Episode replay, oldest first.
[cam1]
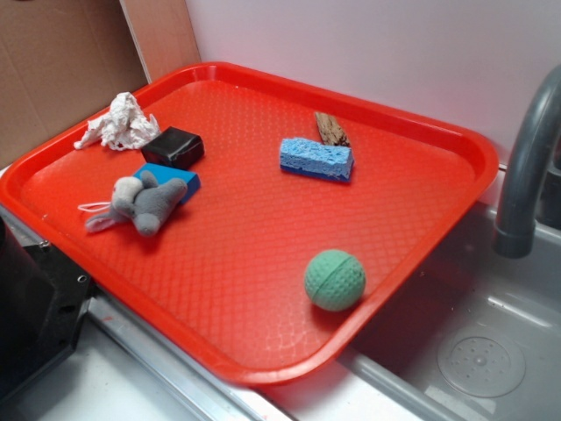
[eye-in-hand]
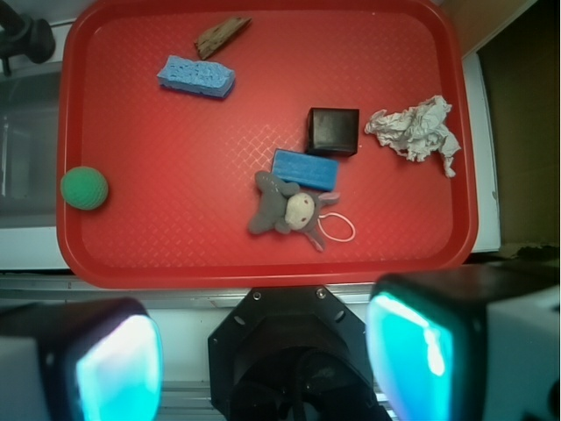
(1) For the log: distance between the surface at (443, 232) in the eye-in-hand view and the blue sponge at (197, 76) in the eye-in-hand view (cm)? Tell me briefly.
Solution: About 27.9 centimeters.
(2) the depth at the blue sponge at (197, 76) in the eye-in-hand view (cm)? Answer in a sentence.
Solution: It's 26.6 centimeters away.
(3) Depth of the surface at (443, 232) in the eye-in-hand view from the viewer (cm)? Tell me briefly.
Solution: 27.6 centimeters or so.
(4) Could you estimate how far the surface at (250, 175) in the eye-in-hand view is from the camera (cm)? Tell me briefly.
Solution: 27.5 centimeters or so.
